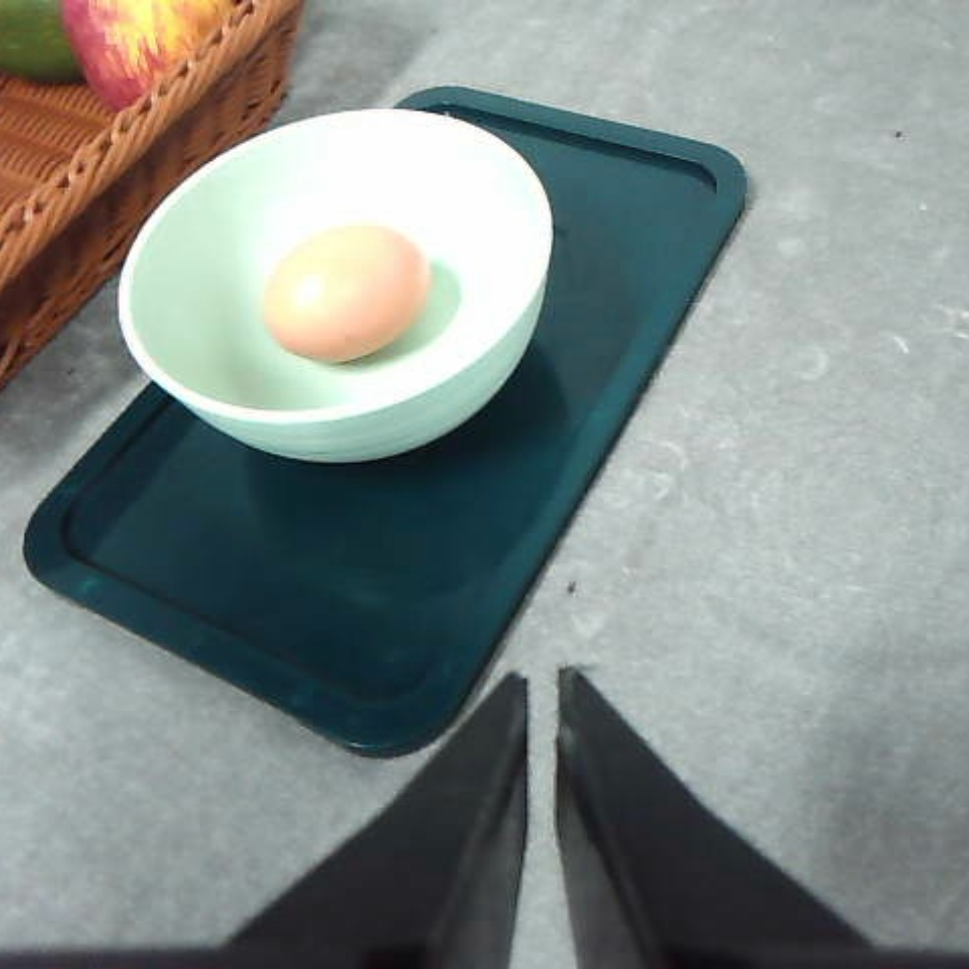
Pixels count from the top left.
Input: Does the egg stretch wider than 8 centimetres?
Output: no
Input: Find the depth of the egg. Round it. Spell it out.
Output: twenty-nine centimetres
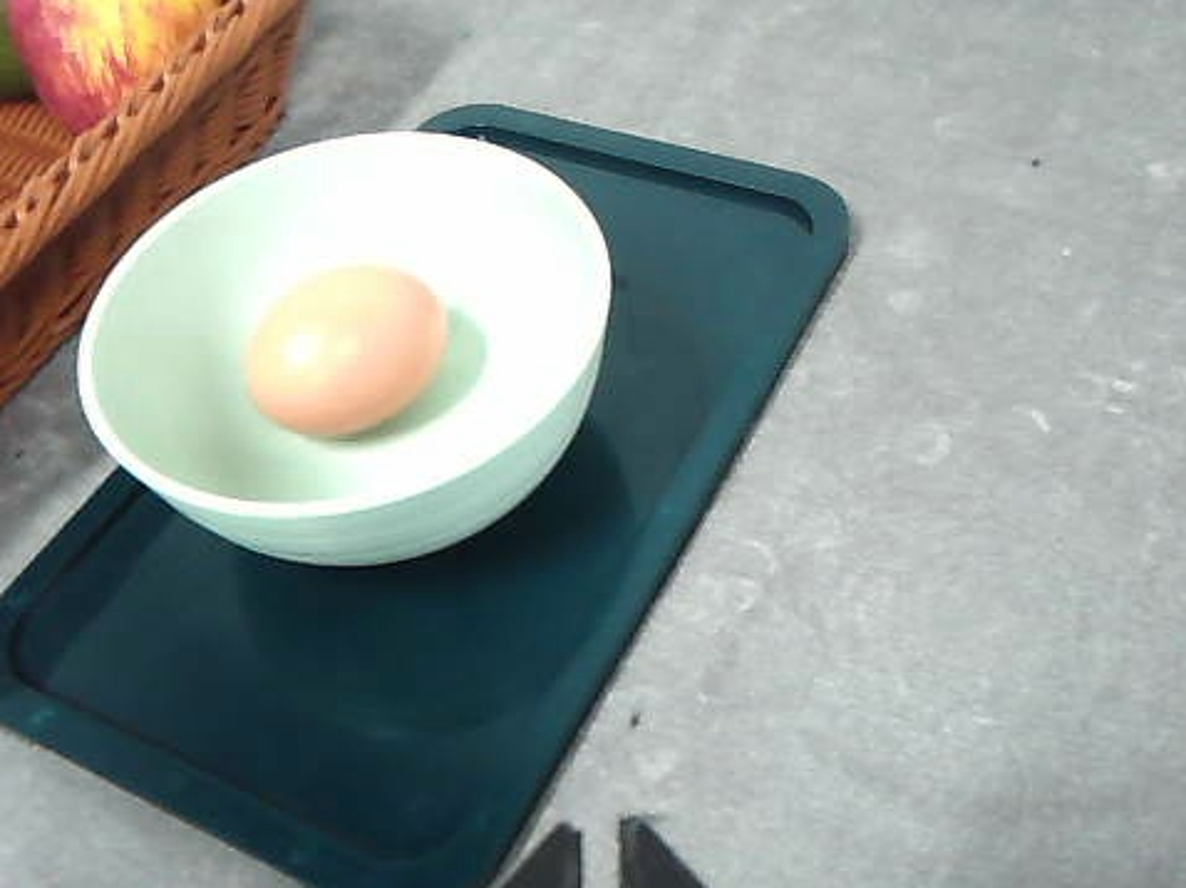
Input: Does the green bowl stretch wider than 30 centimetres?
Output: no
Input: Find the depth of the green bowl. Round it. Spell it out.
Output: twenty-five centimetres
